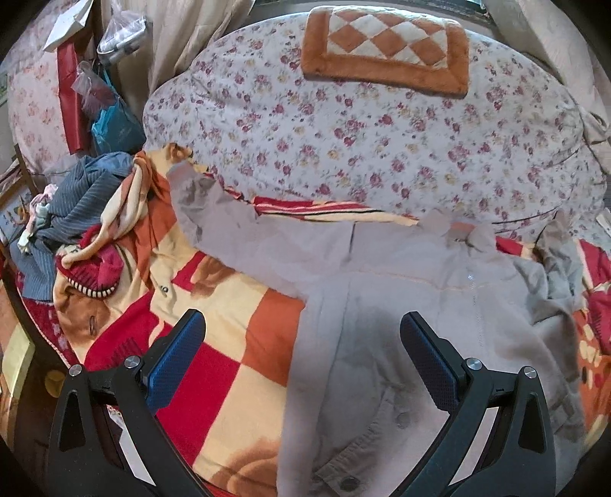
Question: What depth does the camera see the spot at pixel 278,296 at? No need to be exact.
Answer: ~12 in

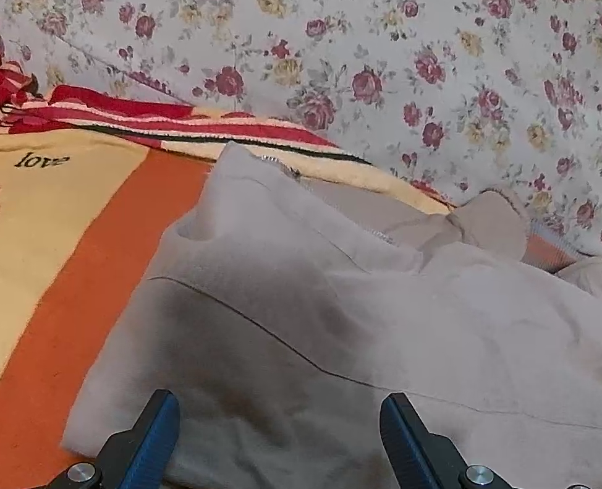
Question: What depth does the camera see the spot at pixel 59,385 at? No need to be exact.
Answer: ~5 in

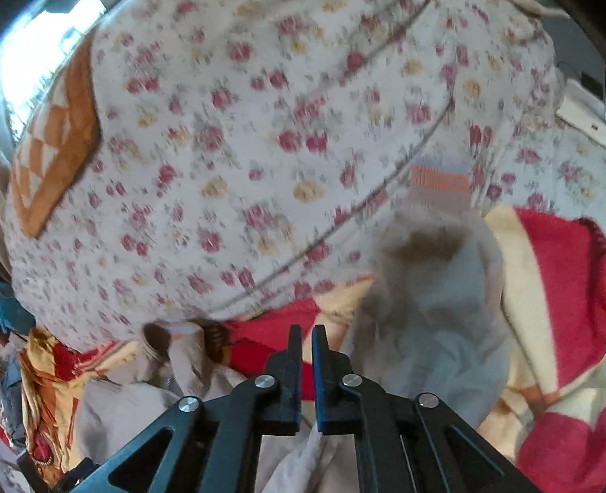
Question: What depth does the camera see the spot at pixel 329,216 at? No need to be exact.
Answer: ~9 in

